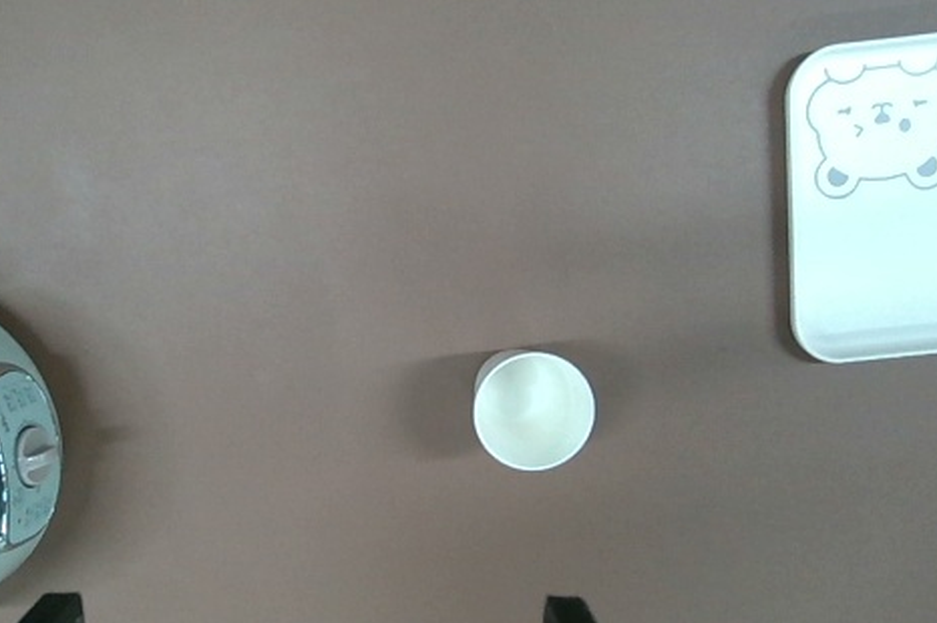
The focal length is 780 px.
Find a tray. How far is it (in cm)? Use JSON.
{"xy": [889, 119], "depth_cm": 54.0}
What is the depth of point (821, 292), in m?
0.56
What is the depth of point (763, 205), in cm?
55.6
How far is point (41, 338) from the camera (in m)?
0.59
